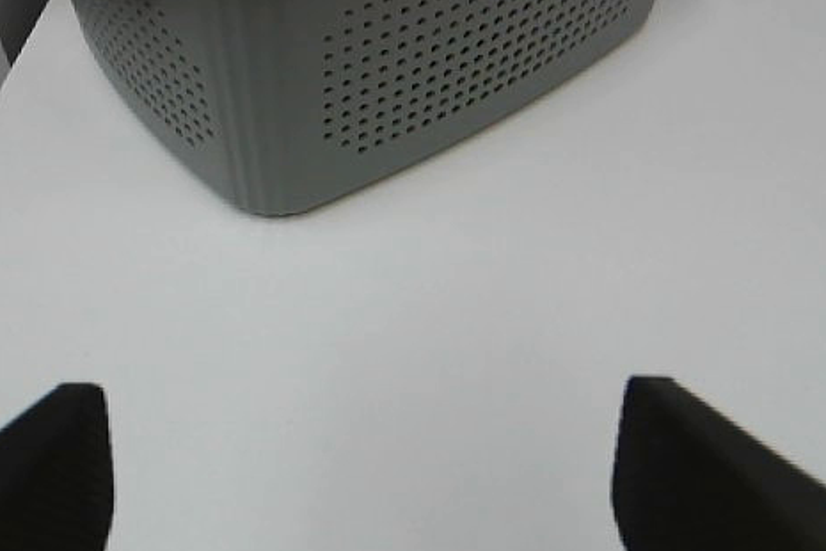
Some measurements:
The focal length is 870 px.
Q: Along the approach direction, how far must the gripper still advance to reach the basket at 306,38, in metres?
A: Still 0.279 m.
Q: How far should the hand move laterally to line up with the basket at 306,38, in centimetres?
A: Should be 1.9 cm to the left.
